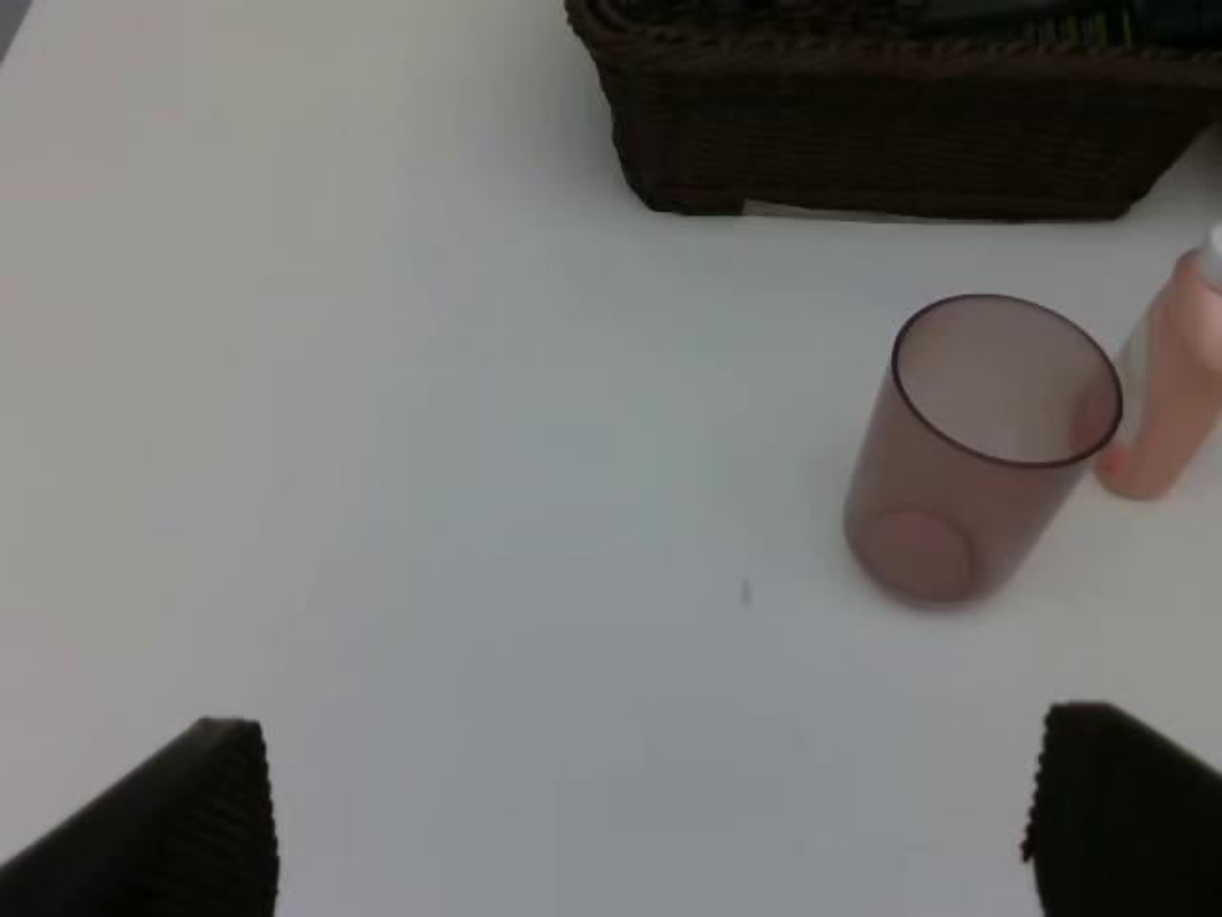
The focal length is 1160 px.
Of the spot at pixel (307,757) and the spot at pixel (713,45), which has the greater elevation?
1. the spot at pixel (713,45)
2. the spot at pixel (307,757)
1
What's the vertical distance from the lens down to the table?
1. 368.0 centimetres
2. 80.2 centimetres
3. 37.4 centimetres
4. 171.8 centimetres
3
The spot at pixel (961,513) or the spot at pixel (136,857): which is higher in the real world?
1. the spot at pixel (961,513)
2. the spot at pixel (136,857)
2
